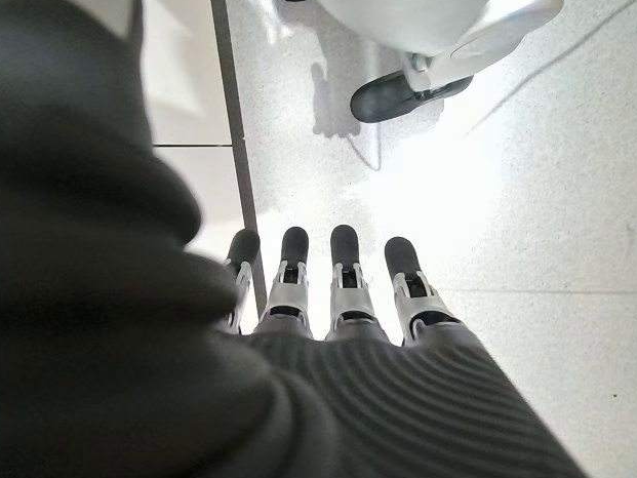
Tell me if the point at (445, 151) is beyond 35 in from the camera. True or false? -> False
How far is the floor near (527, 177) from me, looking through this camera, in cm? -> Roughly 48 cm
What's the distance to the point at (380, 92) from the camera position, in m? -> Roughly 0.46 m
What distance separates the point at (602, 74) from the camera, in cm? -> Roughly 43 cm
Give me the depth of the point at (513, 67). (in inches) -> Roughly 18 in
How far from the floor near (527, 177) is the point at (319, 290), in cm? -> Roughly 37 cm
